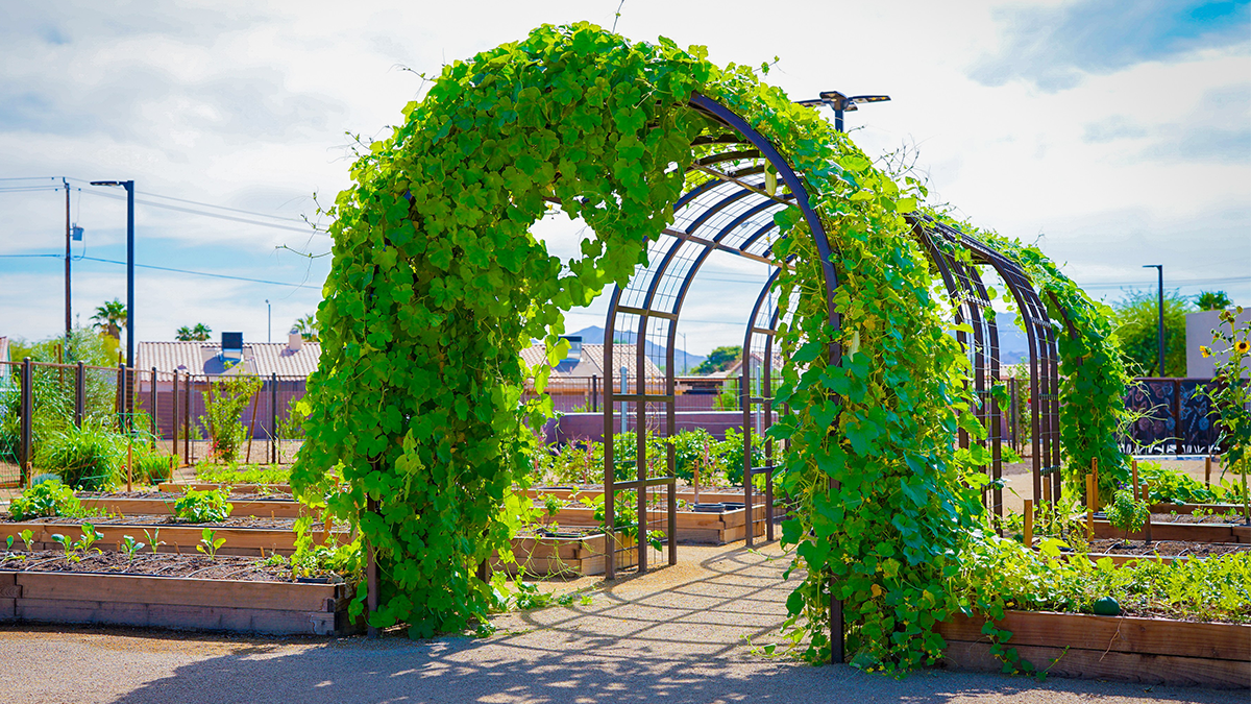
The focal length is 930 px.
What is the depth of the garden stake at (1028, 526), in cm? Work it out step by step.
Edges: (1028, 499), (1028, 547)
Actual span ≈ 27.0 cm
Span in the image = 547 − 499 = 48 px
Depth = focal length × actual span ÷ span in the image = 930 × 27.0 ÷ 48 = 523.1 cm
